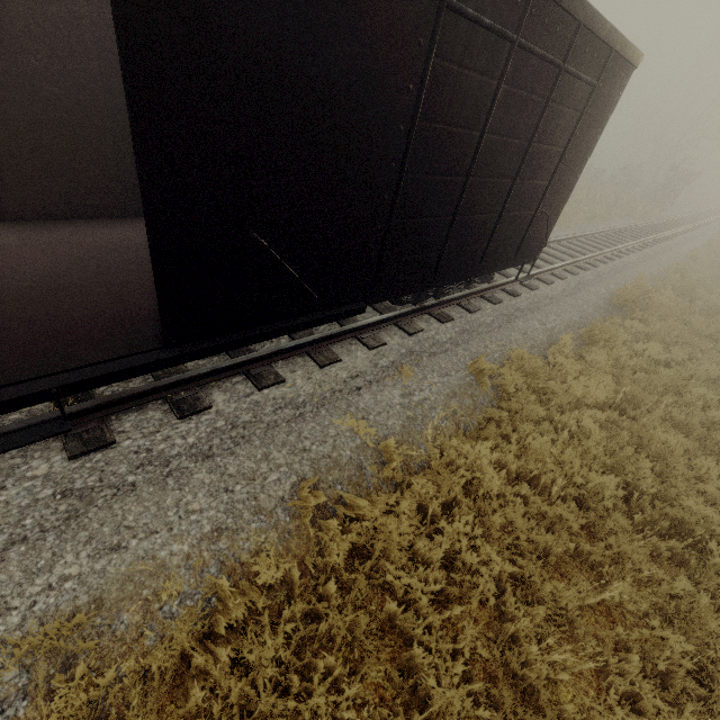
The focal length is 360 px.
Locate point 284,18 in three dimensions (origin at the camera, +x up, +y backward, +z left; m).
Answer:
(2.32, -2.45, 0.52)

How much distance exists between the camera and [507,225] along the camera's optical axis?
6.33 meters

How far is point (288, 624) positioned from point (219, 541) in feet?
3.20

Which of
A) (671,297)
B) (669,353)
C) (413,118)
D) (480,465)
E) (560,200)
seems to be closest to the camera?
(413,118)

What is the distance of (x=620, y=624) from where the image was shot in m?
4.04

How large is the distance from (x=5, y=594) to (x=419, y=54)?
5.71 meters

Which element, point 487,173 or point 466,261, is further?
point 466,261

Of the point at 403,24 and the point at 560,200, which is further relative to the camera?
the point at 560,200

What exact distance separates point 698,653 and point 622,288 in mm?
11056

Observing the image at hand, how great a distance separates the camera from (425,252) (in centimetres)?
515

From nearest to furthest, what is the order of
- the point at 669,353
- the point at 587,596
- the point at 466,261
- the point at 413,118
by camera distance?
the point at 413,118 < the point at 587,596 < the point at 466,261 < the point at 669,353

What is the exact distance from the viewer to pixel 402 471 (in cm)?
481

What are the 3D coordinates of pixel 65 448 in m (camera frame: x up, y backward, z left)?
(-0.89, -3.63, 2.97)

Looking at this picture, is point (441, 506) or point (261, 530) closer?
point (261, 530)

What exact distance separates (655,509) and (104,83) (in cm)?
908

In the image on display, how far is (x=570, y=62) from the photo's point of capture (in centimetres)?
488

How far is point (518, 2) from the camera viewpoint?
12.2ft

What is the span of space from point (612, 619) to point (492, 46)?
6427 mm

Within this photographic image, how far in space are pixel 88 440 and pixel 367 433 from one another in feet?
10.3

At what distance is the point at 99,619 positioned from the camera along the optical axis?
2.86 meters

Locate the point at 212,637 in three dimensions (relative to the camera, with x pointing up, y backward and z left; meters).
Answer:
(-2.45, -3.18, 1.31)

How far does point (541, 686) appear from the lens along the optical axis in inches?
127

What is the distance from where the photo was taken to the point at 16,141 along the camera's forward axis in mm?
4262
